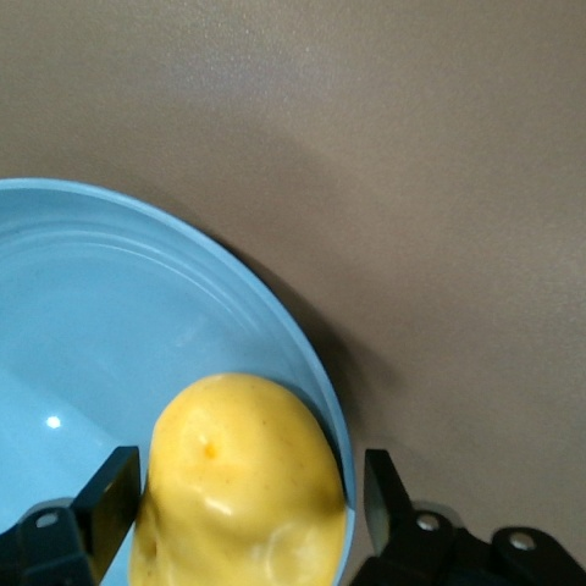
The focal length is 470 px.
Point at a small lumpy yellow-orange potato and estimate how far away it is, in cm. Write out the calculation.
Position in the image: (242, 502)
Edges: (147, 479), (341, 479)
Size in the image = 341 - 147 = 194 px
Physical size ≈ 5.8 cm
Depth = focal length · physical size / size in the image = 470 · 5.8 / 194 = 14.1 cm
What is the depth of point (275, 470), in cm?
13.1
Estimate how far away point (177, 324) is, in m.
0.164
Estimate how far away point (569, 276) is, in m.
0.146
